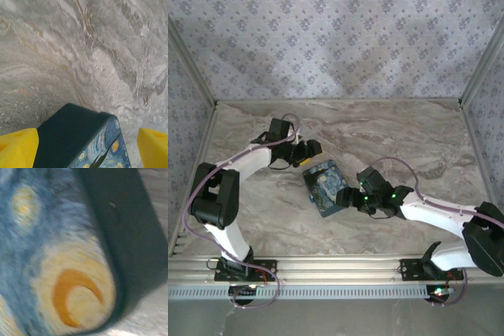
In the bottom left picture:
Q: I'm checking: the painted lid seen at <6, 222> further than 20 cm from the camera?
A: no
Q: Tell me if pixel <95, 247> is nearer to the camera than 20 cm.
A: yes
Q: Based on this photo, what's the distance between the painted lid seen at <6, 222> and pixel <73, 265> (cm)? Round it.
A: approx 4 cm
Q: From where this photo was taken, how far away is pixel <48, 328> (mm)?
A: Its depth is about 89 mm.
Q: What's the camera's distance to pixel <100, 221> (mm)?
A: About 76 mm from the camera.
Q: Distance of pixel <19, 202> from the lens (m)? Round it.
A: Somewhere near 0.09 m.
